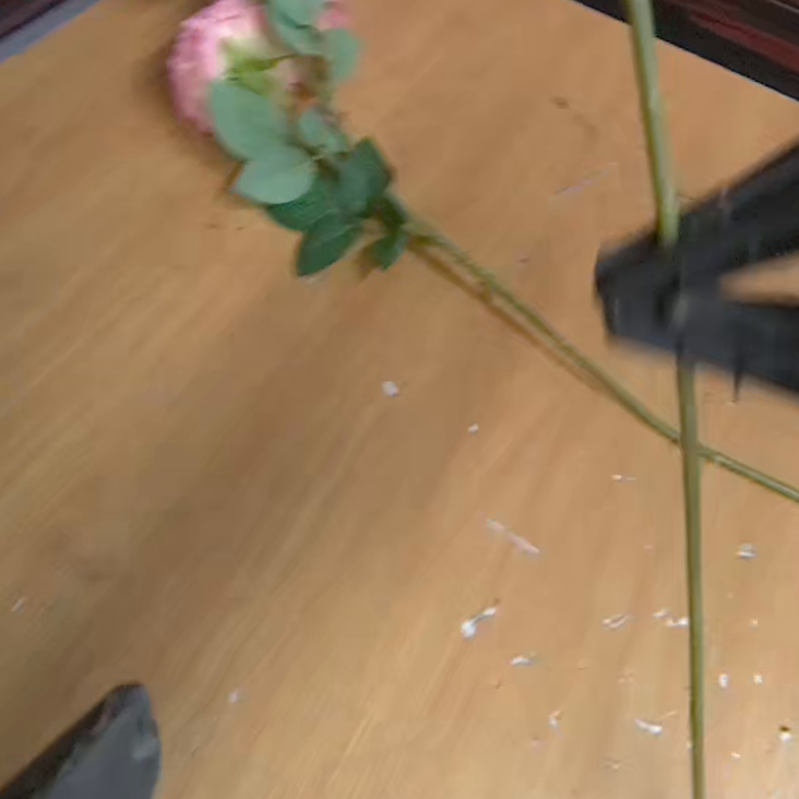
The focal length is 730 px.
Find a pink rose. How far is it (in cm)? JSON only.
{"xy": [227, 30], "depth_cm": 40.6}
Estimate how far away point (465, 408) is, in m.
0.36
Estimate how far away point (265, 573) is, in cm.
30.1
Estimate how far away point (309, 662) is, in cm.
28.6
